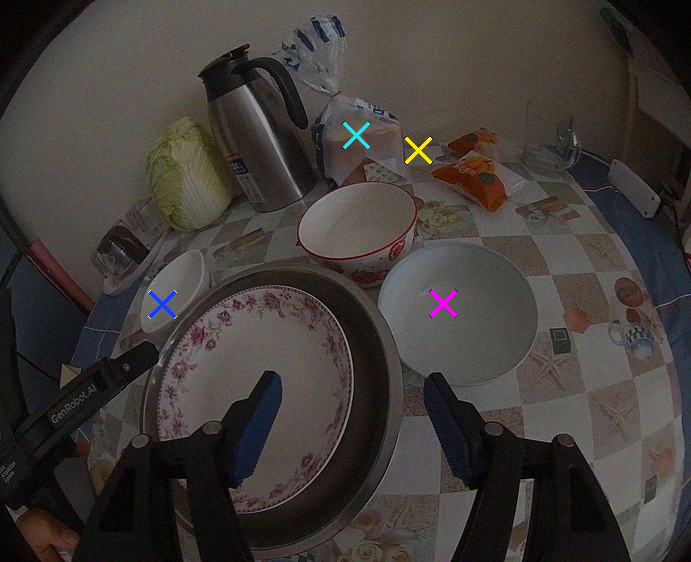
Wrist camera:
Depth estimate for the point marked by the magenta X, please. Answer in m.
It's 0.208 meters away.
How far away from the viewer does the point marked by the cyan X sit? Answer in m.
Somewhere near 0.283 meters.
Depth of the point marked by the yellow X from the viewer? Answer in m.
Roughly 0.405 meters from the viewpoint.
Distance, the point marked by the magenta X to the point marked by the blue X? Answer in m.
Around 0.338 meters, point to point.
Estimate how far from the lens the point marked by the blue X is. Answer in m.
It's 0.290 meters away.
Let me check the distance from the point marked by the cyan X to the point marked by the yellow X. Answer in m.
0.178 meters
